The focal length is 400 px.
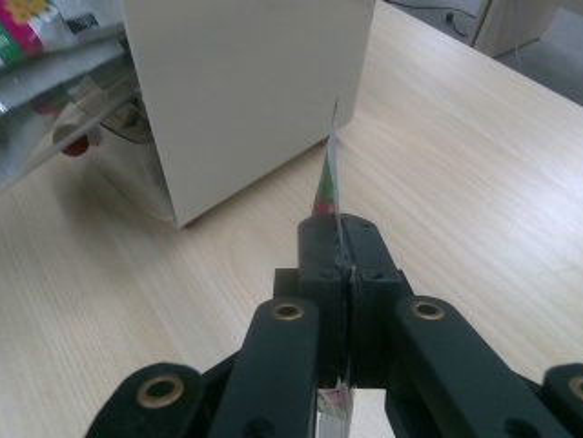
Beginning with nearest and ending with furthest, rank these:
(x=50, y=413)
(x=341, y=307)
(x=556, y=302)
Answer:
(x=341, y=307) < (x=50, y=413) < (x=556, y=302)

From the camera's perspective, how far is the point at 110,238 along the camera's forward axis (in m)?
0.24

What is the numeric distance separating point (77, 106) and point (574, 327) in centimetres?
27.6

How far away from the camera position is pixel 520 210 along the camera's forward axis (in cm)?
27.7

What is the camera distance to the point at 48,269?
229mm

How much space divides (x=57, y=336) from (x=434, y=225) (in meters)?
0.23

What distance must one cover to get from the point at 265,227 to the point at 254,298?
0.05 metres

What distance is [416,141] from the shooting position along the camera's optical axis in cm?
31.8

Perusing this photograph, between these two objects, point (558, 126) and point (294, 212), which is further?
point (558, 126)

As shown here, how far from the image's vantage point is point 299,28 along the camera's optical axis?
19.9 centimetres

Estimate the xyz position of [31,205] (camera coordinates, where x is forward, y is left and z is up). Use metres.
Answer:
(0.257, 0.168, 0.009)

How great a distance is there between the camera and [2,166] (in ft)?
0.50

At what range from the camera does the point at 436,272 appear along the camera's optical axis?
0.792 feet

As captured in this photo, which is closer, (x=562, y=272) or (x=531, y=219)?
(x=562, y=272)

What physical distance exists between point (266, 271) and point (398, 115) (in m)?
0.19

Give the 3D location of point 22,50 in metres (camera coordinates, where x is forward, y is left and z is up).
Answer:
(0.131, 0.089, 0.056)

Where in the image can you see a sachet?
[328, 183]

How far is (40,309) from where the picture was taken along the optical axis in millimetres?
214
